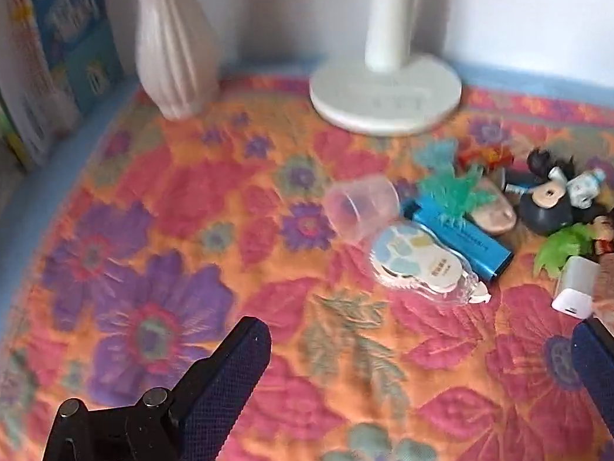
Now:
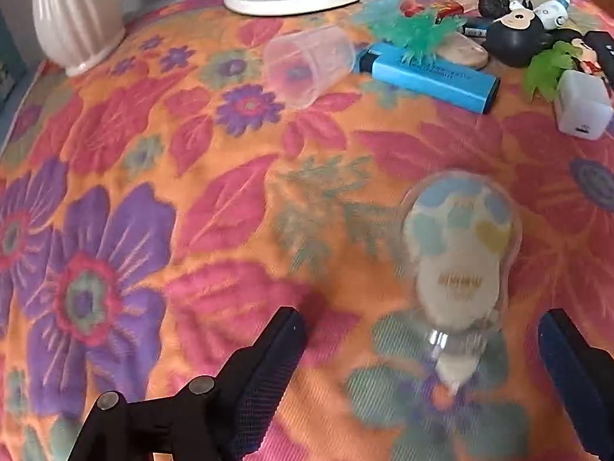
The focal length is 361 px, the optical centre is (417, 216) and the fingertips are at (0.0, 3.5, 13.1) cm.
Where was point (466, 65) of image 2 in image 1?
[491, 232]
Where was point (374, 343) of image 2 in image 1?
[349, 439]
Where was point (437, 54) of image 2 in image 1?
[469, 218]
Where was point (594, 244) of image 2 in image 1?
[535, 413]
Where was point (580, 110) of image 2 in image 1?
[570, 297]
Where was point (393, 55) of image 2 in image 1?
[432, 210]
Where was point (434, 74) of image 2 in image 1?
[460, 238]
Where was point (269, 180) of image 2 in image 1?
[309, 300]
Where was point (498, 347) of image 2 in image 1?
out of view
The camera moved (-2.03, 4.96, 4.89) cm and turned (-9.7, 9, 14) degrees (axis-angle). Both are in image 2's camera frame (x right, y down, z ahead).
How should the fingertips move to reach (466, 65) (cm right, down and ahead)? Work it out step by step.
In image 1: (491, 232)
Lens distortion: too large to triangulate
Depth ≈ 19.9 cm
Right of the camera ≈ 2.9 cm
Down from the camera ≈ -8.9 cm
Offset = (right, down, depth) − fingertips = (2.9, -8.9, 19.9) − (0.0, 3.5, 13.1) = (2.9, -12.4, 6.8) cm
Would the fingertips close on that exact spot? no
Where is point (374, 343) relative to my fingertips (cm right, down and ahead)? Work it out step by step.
In image 1: (349, 439)
Lens distortion: too large to triangulate
Depth ≈ 11.7 cm
Right of the camera ≈ -1.5 cm
Down from the camera ≈ 4.3 cm
Offset = (right, down, depth) − fingertips = (-1.5, 4.3, 11.7) − (0.0, 3.5, 13.1) = (-1.5, 0.8, -1.4) cm
Would the fingertips close on that exact spot? yes
